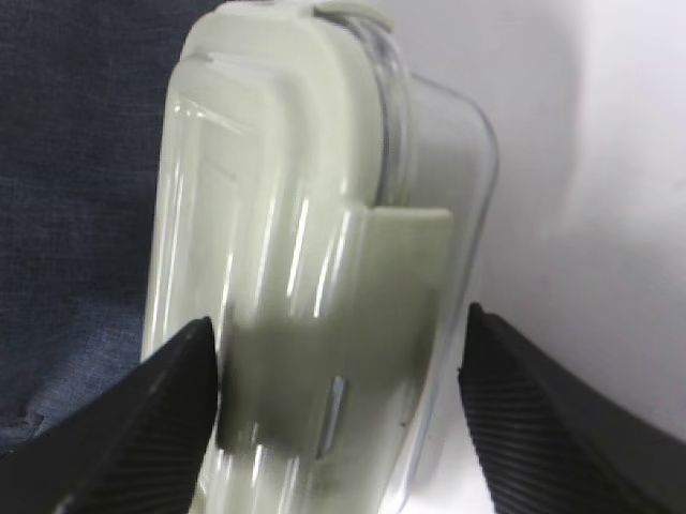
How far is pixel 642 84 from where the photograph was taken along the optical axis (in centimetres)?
10.4

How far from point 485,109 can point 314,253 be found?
0.069 metres

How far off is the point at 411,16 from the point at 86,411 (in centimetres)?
13.9

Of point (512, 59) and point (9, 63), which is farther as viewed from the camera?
point (9, 63)

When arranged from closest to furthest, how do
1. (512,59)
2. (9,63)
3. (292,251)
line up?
(292,251), (512,59), (9,63)

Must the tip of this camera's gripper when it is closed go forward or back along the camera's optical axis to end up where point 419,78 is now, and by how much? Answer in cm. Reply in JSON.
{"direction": "forward", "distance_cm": 3.4}

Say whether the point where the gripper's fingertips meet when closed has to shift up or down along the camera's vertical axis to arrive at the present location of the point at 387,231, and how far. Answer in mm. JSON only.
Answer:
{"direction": "up", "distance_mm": 26}

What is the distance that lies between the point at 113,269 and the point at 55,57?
0.081 meters

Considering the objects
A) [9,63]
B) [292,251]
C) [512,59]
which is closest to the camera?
[292,251]

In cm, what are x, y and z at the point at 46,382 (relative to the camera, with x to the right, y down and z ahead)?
(-12.2, 6.0, 21.7)

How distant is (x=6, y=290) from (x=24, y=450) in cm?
14.0

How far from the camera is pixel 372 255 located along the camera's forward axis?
97 mm

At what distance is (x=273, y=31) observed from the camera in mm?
111

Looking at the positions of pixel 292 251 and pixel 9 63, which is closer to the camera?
pixel 292 251

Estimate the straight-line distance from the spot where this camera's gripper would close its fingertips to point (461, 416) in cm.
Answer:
4.8

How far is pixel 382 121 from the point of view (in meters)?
0.095

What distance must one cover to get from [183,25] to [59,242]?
0.101 meters

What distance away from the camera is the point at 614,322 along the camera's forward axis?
10.9cm

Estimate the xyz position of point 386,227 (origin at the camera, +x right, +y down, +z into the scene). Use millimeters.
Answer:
(8, -2, 96)

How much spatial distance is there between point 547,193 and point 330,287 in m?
0.059

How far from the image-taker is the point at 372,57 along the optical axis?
9.8cm

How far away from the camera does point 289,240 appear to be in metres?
0.101

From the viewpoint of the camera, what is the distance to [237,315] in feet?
0.376

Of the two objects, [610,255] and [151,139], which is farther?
[151,139]

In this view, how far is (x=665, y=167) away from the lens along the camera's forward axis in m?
0.101

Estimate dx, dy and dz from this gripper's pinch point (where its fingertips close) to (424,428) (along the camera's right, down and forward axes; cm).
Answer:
(2.5, 3.2, 3.6)

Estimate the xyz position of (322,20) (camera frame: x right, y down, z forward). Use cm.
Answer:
(-0.5, -4.2, 10.3)
